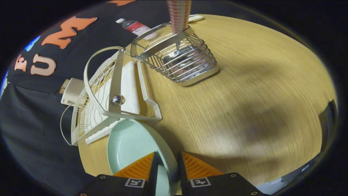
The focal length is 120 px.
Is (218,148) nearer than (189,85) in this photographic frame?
Yes

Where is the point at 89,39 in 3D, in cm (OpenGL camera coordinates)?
(-44.6, 39.9, -44.0)

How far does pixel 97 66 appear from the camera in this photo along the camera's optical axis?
614mm

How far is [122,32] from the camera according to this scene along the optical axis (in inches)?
19.32

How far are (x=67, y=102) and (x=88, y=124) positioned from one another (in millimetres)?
270

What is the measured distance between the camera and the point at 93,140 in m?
0.321

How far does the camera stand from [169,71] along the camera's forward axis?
16.9 cm

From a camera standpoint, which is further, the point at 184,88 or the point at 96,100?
the point at 184,88

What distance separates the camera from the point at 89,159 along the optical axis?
32.3cm

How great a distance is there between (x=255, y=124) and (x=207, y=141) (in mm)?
72

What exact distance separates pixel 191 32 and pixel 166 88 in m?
0.133

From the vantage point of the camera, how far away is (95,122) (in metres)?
0.341

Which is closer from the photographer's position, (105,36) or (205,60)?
(205,60)

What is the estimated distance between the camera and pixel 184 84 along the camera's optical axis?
192mm

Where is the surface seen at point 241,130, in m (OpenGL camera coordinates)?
(0.087, -0.043, -0.126)

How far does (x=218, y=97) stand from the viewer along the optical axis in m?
0.160

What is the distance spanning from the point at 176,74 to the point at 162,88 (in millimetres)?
66
